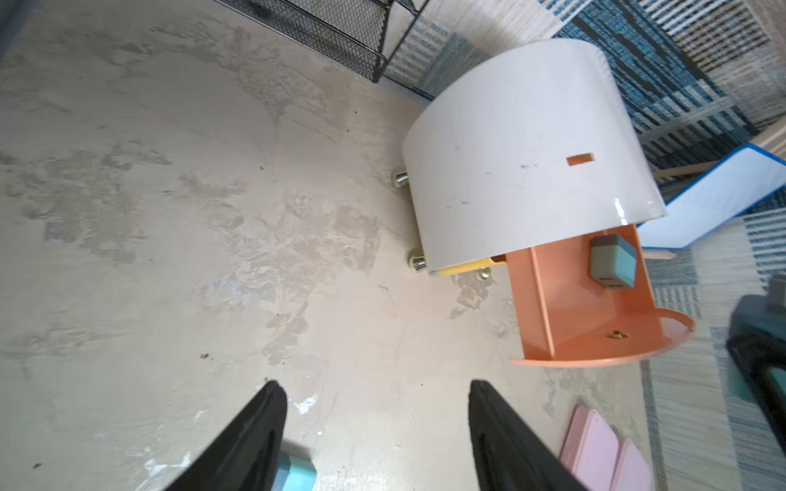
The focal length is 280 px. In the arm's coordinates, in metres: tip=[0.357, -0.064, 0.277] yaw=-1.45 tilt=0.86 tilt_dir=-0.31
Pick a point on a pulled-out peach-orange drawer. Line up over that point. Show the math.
Pulled-out peach-orange drawer: pixel (585, 324)
Where the gripper would land: (281, 347)
Gap right in the image: about 0.275 m
Gap up in the image: about 0.023 m
Image right, in the arm's axes = (cos(yaw), sin(yaw)) = (cos(-1.45), sin(-1.45)) = (0.121, -0.993)
Image up, in the arm's axes = (-sin(yaw), cos(yaw)) = (0.993, 0.121)
Move = gap right * image right + gap up * image up = 0.275 * (0.121, -0.993) + 0.023 * (0.993, 0.121) = (0.056, -0.270) m
New position = tip + move = (0.357, -0.064) + (0.056, -0.270) = (0.413, -0.334) m
Distance to move = sqrt(0.056^2 + (-0.270)^2) = 0.276 m
Already lined up (within 0.02 m)? 0.276 >= 0.02, so no
